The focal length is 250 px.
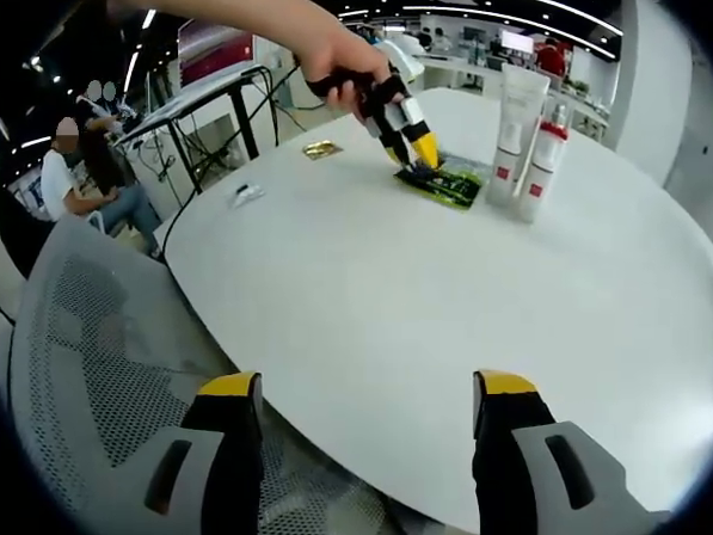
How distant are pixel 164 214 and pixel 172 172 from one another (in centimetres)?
30.0

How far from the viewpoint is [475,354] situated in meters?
0.179

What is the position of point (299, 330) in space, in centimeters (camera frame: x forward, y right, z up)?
(20.9, -4.9, -5.4)

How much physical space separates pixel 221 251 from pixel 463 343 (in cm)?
28.5

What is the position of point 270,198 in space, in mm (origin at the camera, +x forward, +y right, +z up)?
(343, -125, 99)

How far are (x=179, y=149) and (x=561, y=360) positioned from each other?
5.558 ft

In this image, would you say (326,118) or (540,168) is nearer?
(540,168)

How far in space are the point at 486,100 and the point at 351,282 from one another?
0.956 metres

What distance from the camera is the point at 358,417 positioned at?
15.9cm

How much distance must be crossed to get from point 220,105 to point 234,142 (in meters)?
0.356

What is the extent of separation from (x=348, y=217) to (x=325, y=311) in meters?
0.126

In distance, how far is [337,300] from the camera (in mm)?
226

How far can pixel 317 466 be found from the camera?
13.7 cm

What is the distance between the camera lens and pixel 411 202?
30.8 cm

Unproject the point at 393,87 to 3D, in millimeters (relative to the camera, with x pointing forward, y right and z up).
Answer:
(238, 41, 210)

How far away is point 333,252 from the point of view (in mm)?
263

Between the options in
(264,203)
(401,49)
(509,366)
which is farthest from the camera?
(264,203)

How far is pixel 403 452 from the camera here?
139 mm

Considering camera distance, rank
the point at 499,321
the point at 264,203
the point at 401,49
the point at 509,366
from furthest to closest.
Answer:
the point at 264,203, the point at 401,49, the point at 499,321, the point at 509,366

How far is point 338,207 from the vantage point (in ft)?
1.027

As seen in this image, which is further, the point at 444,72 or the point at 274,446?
the point at 444,72

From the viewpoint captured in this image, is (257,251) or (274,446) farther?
(257,251)

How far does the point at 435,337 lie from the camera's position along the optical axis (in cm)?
19.4
